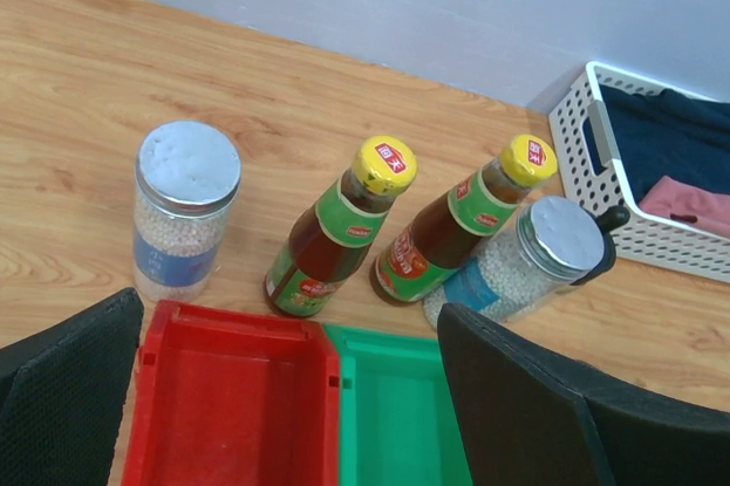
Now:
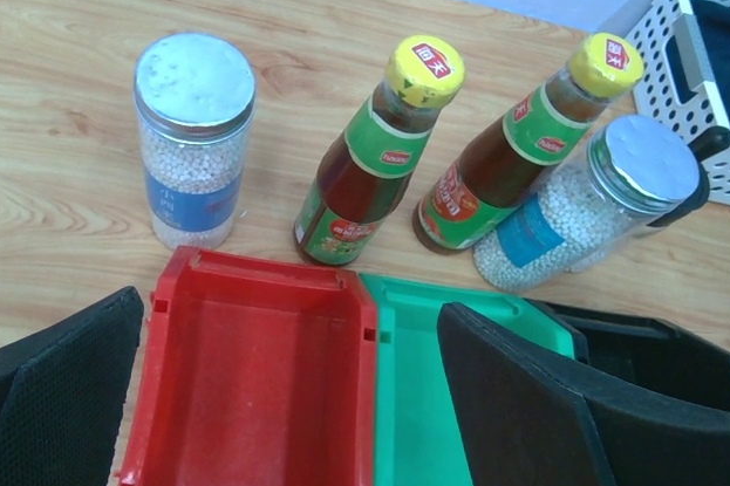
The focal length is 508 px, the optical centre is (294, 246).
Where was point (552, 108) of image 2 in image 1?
[487, 191]
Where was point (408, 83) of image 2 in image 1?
[371, 177]
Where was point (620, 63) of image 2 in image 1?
[539, 160]
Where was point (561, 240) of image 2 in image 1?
[497, 297]
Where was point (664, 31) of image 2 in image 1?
[581, 111]
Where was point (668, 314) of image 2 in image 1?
[589, 358]
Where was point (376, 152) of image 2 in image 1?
[343, 227]
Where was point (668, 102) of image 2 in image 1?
[585, 173]
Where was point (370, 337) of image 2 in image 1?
[334, 384]
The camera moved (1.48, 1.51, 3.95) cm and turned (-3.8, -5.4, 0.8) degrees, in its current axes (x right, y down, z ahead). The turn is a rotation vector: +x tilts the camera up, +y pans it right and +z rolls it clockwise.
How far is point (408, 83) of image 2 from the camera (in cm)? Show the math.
Match in image 1: (371, 177)
Lens distortion: small
With the camera's turn undone = (371, 177) rotated by (3.8, 5.4, -0.8) degrees = (421, 139)
Shift in y = 139 - 83 = 56 px
Pixels from centre = 139 - 246 = -107 px
Depth = (focal length × move down - pixels from centre × move ahead) / shift = (508 × 1.51 - (-107) × 3.95) / 56 = (767.08 - (-422.65)) / 56 = 1189.73 / 56 = 21.2 cm
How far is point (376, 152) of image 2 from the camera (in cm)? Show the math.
Match in image 1: (343, 227)
Lens distortion: small
With the camera's turn undone = (343, 227) rotated by (3.8, 5.4, -0.8) degrees = (392, 192)
Shift in y = 192 - 152 = 40 px
Pixels from centre = 192 - 246 = -54 px
Depth = (focal length × move down - pixels from centre × move ahead) / shift = (508 × 1.51 - (-54) × 3.95) / 40 = (767.08 - (-213.3)) / 40 = 980.38 / 40 = 24.5 cm
